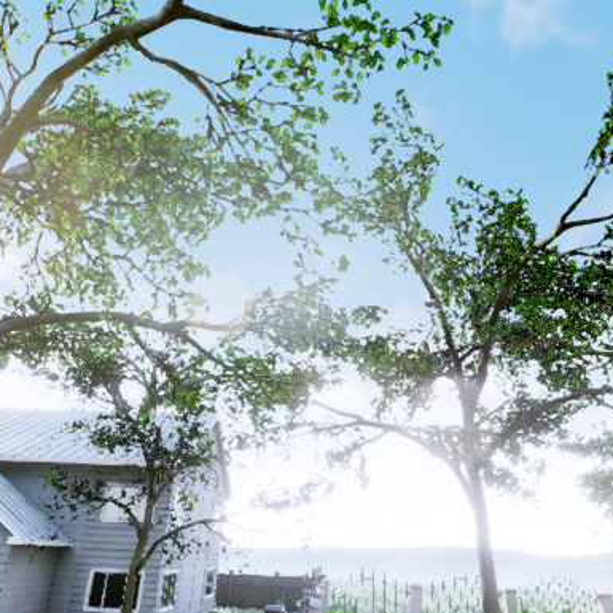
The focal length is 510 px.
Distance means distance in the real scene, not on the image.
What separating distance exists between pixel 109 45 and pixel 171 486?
15075 mm

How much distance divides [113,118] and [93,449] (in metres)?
15.7

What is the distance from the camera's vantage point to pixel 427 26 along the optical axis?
7604 mm

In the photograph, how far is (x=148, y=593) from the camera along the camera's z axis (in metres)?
17.2

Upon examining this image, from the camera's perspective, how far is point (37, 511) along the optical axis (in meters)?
18.2

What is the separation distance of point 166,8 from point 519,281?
1618cm

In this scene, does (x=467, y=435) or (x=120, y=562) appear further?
(x=120, y=562)

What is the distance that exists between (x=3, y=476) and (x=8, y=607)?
545cm

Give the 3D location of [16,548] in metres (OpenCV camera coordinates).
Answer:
(-9.15, 7.71, 15.63)

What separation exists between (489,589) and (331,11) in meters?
17.2

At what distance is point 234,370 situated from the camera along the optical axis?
40.3 feet

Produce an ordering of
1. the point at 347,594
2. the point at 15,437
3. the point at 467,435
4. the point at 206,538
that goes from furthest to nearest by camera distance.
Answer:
the point at 347,594 > the point at 206,538 > the point at 15,437 > the point at 467,435

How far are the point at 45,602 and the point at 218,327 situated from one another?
540 inches

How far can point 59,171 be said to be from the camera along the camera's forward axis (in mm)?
9157

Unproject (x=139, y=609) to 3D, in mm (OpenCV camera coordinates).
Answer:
(-5830, 10628, 16952)

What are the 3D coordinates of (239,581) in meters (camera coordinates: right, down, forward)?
(-3.91, 16.30, 28.56)

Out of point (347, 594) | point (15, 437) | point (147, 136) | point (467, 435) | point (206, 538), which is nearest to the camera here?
point (147, 136)

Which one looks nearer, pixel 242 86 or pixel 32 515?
pixel 242 86

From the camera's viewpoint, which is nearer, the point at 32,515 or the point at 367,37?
the point at 367,37

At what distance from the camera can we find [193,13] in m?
8.20

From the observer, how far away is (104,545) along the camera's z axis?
18014 mm

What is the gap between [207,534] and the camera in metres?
24.2

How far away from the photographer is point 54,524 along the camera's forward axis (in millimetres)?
18411
